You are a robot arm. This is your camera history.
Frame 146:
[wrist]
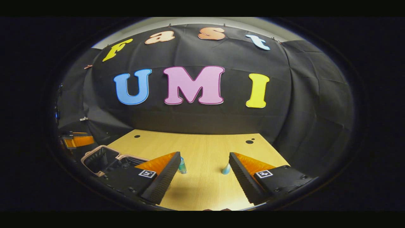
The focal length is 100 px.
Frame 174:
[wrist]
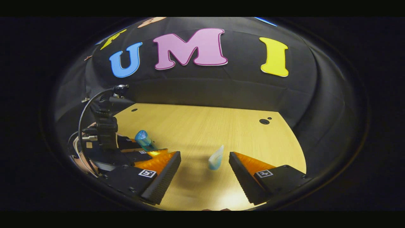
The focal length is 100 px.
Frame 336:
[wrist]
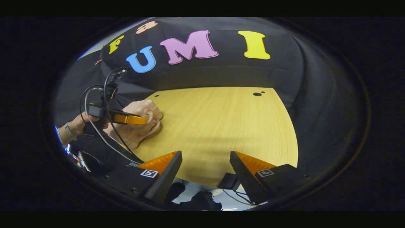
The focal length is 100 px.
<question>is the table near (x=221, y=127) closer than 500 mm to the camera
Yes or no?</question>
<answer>yes</answer>
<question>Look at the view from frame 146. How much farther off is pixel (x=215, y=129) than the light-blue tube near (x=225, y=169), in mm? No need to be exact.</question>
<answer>364</answer>
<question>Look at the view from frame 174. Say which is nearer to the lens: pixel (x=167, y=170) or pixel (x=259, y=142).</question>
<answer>pixel (x=167, y=170)</answer>
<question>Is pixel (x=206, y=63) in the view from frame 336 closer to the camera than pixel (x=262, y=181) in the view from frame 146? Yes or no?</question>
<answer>no</answer>
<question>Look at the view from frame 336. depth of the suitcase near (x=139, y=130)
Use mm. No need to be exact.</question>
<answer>363</answer>
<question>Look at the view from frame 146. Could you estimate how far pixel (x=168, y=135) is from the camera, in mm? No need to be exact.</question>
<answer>739</answer>
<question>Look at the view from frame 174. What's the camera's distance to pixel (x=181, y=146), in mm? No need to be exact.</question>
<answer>319</answer>
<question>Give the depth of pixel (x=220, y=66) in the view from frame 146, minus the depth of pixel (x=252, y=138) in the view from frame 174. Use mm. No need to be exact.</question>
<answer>157</answer>
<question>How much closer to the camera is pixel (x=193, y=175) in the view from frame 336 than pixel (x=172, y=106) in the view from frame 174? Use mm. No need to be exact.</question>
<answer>374</answer>
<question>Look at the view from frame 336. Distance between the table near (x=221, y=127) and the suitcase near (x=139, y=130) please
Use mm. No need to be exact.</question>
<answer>366</answer>
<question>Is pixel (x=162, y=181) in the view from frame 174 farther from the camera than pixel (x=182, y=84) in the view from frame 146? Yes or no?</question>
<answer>no</answer>
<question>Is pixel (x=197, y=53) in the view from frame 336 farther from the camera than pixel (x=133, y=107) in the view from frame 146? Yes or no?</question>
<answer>no</answer>
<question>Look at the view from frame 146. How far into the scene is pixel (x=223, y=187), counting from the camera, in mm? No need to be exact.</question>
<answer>286</answer>
